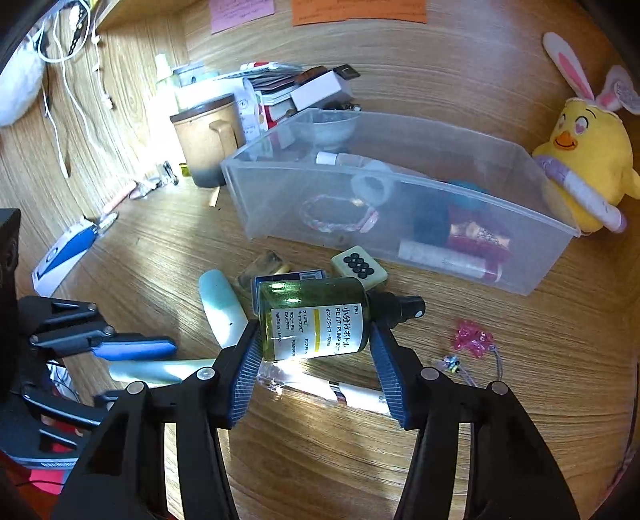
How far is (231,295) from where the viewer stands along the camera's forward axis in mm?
163

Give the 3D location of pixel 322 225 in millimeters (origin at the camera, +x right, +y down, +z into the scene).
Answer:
(5, -29, 179)

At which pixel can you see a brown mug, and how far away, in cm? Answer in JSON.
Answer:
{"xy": [208, 135], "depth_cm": 24.1}

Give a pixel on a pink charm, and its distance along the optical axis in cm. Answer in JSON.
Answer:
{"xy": [473, 335], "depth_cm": 13.0}

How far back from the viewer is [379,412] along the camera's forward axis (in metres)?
0.112

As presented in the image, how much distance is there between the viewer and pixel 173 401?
6.4 centimetres

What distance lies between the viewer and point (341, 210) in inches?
6.33

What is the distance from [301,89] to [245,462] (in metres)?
0.396

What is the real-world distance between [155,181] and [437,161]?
44.1 centimetres

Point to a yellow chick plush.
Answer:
[580, 160]

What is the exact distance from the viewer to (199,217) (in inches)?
10.16

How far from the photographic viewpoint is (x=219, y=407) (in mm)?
64

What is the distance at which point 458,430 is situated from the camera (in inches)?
1.89

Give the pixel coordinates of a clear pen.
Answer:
(340, 390)

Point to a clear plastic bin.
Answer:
(399, 256)

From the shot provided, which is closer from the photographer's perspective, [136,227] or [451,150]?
[451,150]

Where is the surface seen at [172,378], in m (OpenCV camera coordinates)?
(-0.085, 0.067, 0.118)

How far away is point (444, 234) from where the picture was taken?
0.463 feet

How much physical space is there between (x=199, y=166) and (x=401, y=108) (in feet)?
1.000

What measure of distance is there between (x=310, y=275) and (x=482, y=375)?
0.132 meters

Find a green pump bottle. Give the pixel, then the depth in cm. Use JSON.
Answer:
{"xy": [312, 317], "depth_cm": 10.8}

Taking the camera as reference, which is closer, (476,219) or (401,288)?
(476,219)

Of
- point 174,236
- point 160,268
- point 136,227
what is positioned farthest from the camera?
point 136,227
